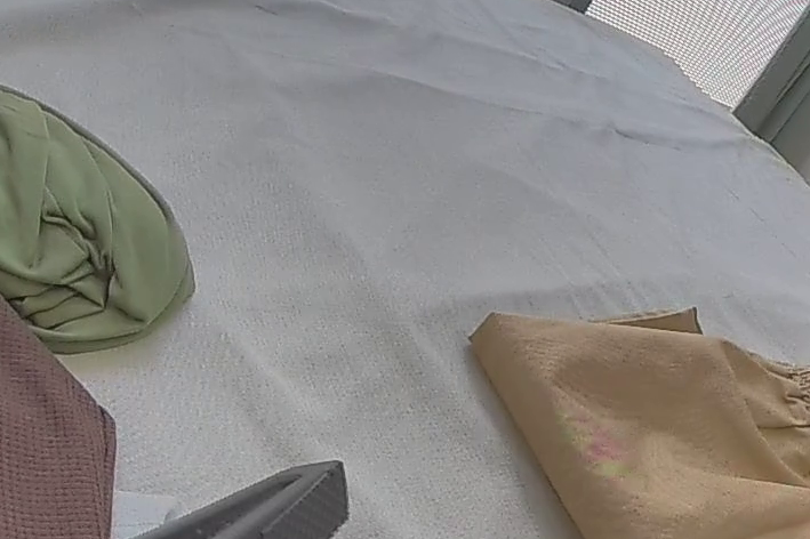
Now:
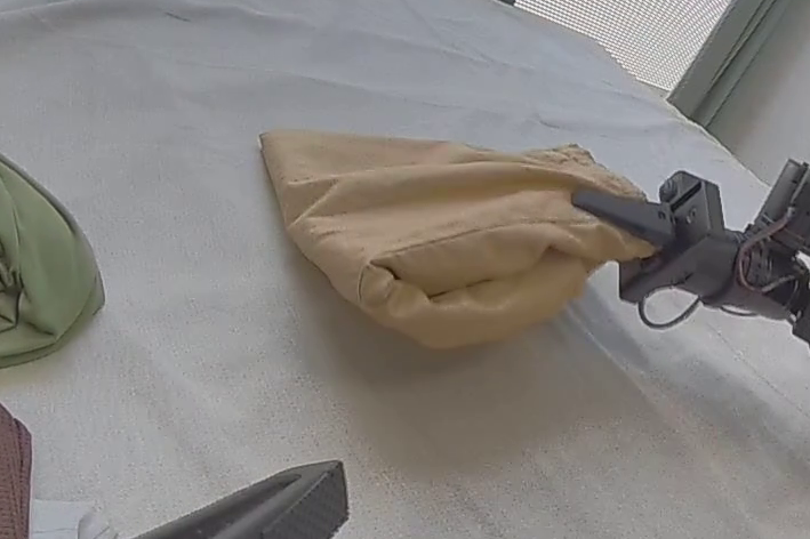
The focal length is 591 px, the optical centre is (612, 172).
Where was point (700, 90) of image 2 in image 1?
[764, 108]
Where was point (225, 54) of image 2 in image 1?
[312, 49]
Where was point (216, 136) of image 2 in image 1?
[305, 130]
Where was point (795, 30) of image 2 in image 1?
out of view
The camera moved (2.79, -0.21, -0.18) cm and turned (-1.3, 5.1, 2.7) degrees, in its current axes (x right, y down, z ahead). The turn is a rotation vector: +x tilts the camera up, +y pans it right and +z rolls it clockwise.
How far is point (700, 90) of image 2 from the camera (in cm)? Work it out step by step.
In image 1: (764, 108)
Lens distortion: small
Corrected for the turn = (764, 108) rotated by (1.3, -5.1, -2.7) degrees = (706, 90)
Disparity in x = 706 − 700 = 6 px, too small to triangulate
Depth ≈ 219.8 cm
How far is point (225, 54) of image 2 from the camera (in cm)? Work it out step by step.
In image 1: (312, 49)
Lens distortion: too large to triangulate
Depth ≈ 48.1 cm
